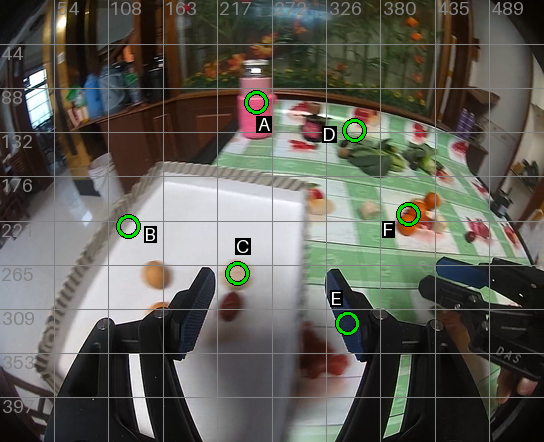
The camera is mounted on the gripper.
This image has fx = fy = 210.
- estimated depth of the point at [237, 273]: 19 cm
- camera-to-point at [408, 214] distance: 25 cm
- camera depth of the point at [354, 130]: 52 cm
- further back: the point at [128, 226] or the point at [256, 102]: The point at [256, 102]
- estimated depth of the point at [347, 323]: 8 cm
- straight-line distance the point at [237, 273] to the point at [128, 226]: 16 cm
